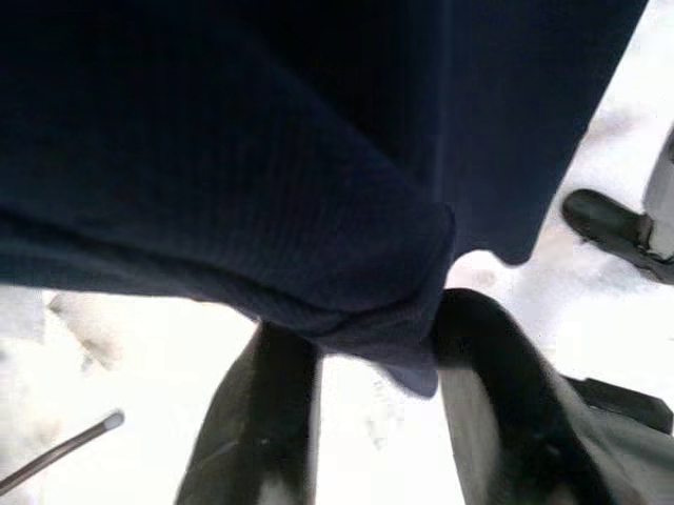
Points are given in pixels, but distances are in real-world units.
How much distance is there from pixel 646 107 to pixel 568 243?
0.240 m

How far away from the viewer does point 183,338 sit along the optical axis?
77.4 cm

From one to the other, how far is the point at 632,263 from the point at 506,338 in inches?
26.62

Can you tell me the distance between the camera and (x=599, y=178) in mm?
647

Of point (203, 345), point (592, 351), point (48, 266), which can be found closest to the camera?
point (48, 266)

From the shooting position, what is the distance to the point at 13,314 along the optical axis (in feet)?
2.863

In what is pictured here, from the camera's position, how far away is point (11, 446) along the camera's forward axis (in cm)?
83.3

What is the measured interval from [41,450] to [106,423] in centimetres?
18.1

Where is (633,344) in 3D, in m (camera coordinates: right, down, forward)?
(0.416, 0.128, 0.605)

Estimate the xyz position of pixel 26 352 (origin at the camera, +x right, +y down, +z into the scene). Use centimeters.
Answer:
(-63.5, 19.8, 85.2)

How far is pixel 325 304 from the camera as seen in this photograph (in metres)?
0.061

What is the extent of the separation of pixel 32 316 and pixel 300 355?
1.017 metres

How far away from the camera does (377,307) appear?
65mm

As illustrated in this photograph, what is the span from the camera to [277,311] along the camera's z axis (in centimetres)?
6.1

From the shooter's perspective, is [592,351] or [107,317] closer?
[592,351]

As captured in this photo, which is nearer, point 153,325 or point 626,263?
point 626,263

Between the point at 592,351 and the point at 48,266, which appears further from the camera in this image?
the point at 592,351

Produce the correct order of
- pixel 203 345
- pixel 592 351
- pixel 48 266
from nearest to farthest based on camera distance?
pixel 48 266
pixel 592 351
pixel 203 345

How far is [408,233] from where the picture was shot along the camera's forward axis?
0.199 feet

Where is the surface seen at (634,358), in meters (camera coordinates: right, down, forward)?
(0.416, 0.147, 0.602)

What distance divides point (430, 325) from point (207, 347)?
2.440ft

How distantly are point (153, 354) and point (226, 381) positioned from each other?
808 millimetres

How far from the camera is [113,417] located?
2.554 feet
